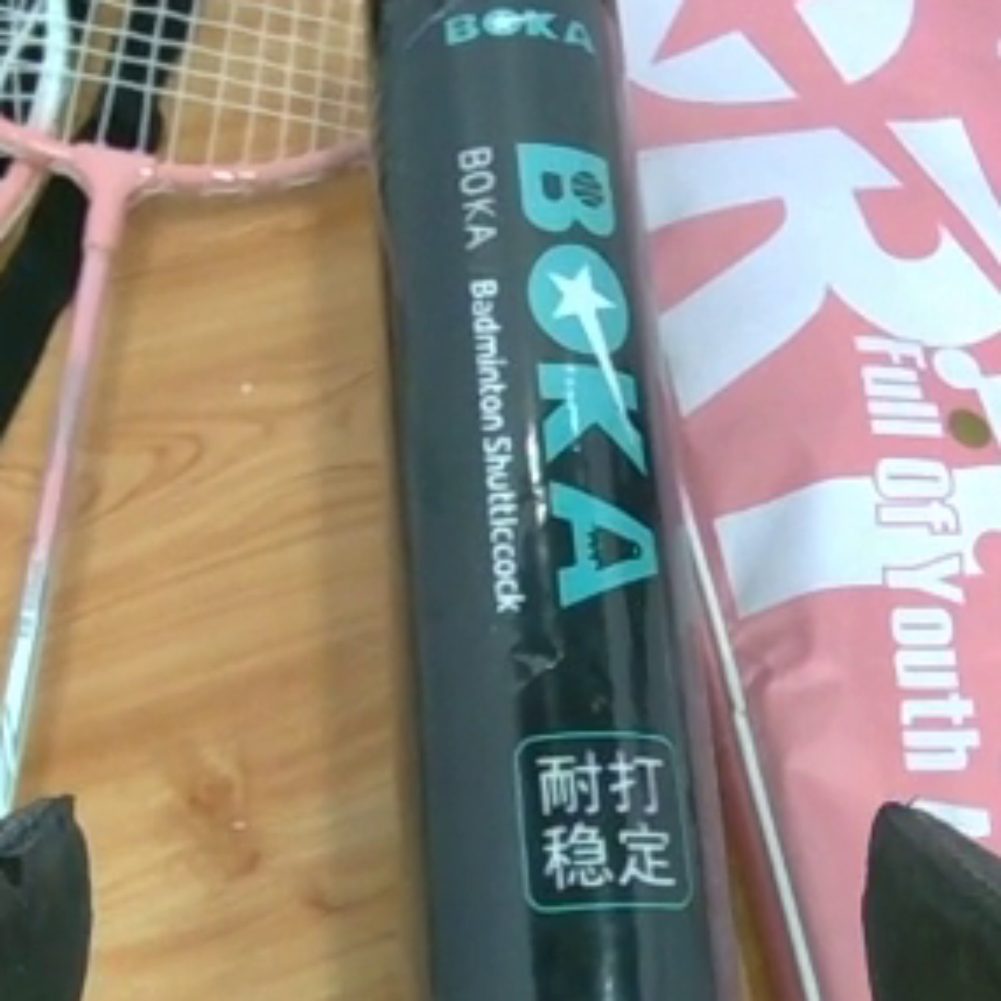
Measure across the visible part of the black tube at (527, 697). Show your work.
Actual size: about 5.6 cm
Edges: (419, 708), (694, 681)
Size in pixels = sqrt((694 - 419)^2 + (708 - 681)^2) = 276 px
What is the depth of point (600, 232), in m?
0.34
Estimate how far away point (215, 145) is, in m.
0.41
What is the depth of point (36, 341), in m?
0.40
